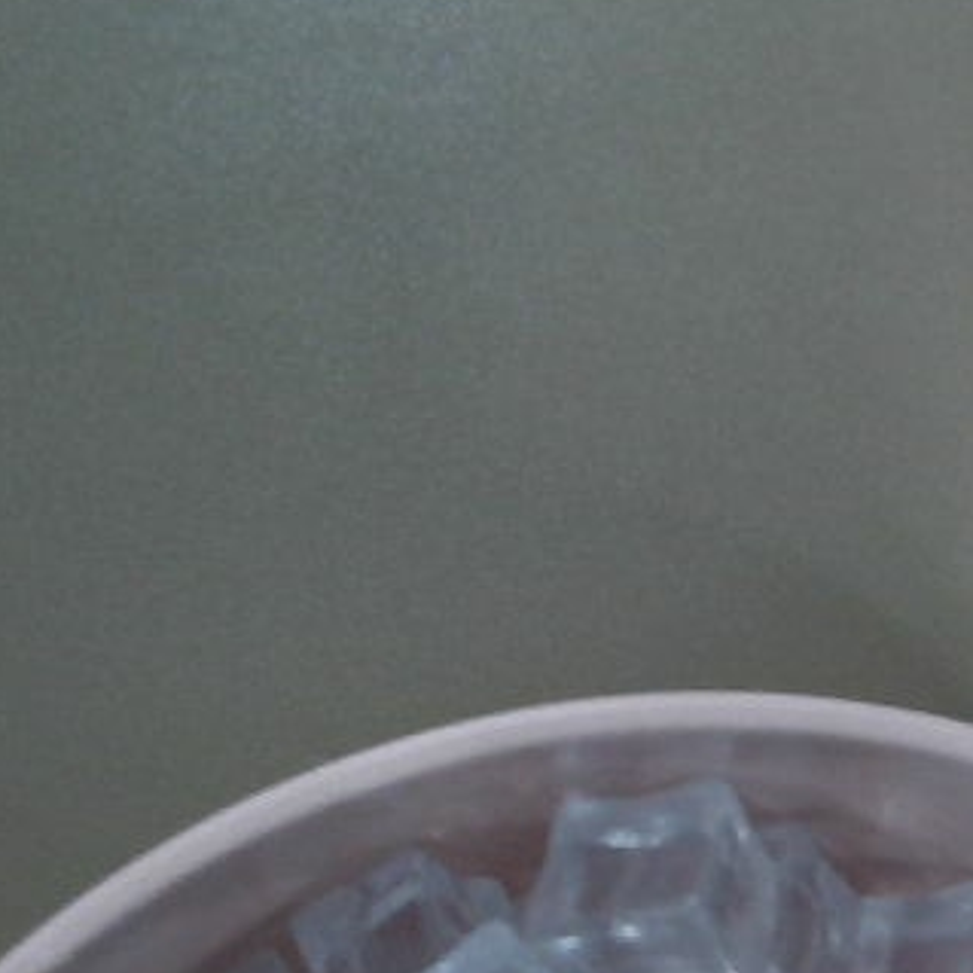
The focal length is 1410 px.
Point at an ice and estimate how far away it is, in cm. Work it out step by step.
Location: (651, 907)
Opposite edges: (543, 863), (771, 921)
Span in pixels = √((771 − 543)² + (921 − 863)²) = 235 px
Physical span ≈ 2.9 cm
Depth = focal length × physical span ÷ span in pixels = 1410 × 2.9 ÷ 235 = 17.4 cm
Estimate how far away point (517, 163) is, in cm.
23.1
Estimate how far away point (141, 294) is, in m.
0.227
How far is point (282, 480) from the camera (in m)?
0.227
